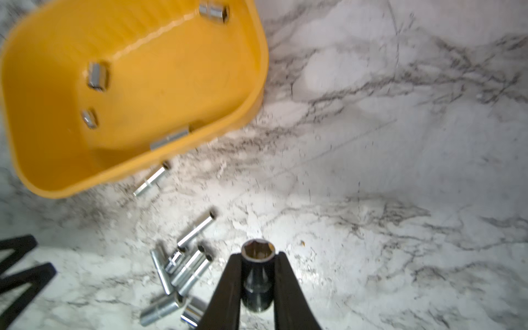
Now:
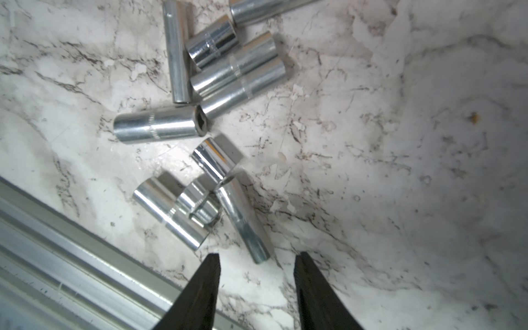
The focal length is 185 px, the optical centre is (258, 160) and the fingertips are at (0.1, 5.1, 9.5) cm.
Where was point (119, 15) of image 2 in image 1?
[131, 256]
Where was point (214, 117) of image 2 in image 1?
[187, 292]
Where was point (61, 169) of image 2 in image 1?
out of view
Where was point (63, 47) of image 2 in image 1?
[107, 282]
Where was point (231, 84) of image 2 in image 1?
[188, 275]
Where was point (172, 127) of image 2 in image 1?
[167, 309]
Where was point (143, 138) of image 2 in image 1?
[153, 320]
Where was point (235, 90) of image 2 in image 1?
[191, 277]
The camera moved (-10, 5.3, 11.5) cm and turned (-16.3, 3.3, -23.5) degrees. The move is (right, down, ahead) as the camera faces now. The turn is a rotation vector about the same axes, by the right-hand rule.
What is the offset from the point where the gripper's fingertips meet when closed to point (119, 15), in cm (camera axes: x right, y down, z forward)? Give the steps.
Match in image 1: (131, 256)
Lens distortion: small, but non-square pixels can throw off triangulation
Depth by eye ≈ 10.9 cm
Right of the camera ≈ -8.2 cm
Down from the camera ≈ -8.0 cm
Offset = (right, down, depth) - fingertips = (-8.2, -8.0, 10.9) - (0.1, 5.1, 9.5) = (-8.3, -13.1, 1.4) cm
Would closing now pinch that exact spot? no
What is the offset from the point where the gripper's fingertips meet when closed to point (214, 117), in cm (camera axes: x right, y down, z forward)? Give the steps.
Match in image 1: (187, 292)
Lens distortion: small, but non-square pixels can throw off triangulation
Depth by eye ≈ 10.3 cm
Right of the camera ≈ -2.4 cm
Down from the camera ≈ -2.2 cm
Offset = (right, down, depth) - fingertips = (-2.4, -2.2, 10.3) - (0.1, 5.1, 9.5) = (-2.5, -7.3, 0.8) cm
Would closing now pinch that exact spot? no
